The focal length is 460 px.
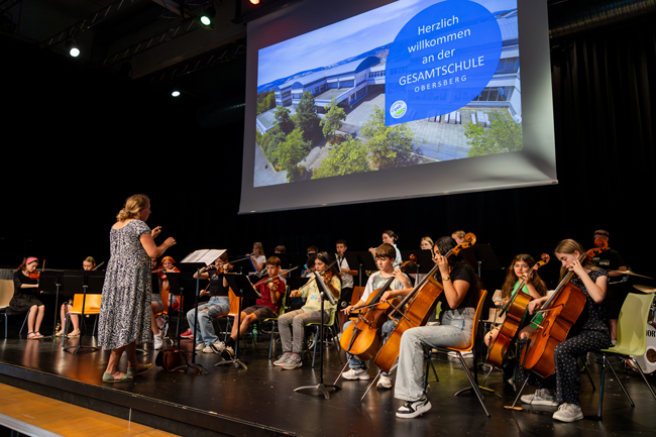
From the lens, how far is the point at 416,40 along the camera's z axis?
5.48 meters

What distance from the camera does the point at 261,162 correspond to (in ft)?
22.5

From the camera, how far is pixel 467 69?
5.07 metres

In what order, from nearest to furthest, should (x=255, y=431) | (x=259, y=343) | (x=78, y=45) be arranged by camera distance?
(x=255, y=431) < (x=259, y=343) < (x=78, y=45)

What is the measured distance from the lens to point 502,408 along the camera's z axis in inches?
117

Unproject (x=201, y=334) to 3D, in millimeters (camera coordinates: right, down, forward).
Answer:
(-1437, 1317, 5227)

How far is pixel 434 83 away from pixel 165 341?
470 centimetres

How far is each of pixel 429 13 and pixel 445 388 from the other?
418cm

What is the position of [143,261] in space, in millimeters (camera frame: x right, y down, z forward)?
(-1434, 338, 3586)

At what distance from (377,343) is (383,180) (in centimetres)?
268

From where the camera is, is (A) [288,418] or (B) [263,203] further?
(B) [263,203]

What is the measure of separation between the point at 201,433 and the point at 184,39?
8.24 metres

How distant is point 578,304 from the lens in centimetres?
287

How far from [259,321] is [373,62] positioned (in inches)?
137

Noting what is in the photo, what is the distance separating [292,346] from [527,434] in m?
2.48

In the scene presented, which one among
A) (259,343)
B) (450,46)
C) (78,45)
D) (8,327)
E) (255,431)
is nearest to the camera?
(255,431)

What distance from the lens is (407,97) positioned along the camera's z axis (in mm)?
5496

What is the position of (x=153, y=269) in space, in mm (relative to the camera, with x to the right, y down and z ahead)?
(-2261, 668, 5980)

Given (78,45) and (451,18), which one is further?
(78,45)

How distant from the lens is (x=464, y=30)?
511cm

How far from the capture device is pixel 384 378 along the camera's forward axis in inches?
136

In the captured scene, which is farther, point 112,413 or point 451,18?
point 451,18

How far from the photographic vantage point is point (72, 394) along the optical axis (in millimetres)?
3586
